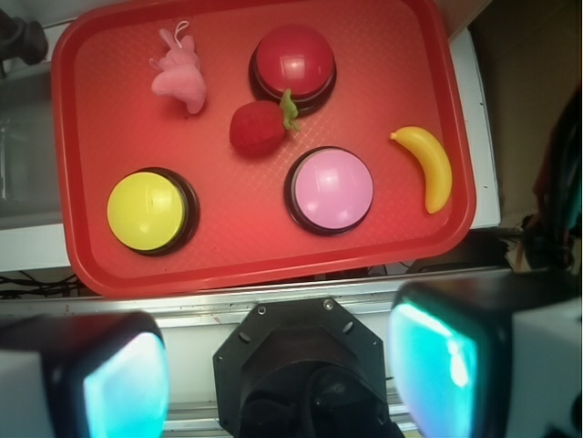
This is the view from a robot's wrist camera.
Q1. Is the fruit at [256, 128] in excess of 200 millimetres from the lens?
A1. Yes.

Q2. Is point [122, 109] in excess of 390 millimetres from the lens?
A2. No.

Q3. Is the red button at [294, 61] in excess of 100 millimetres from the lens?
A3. Yes.

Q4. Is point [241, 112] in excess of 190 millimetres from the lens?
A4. Yes.

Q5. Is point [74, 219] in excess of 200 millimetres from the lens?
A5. Yes.

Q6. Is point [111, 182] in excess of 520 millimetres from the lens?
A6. No.

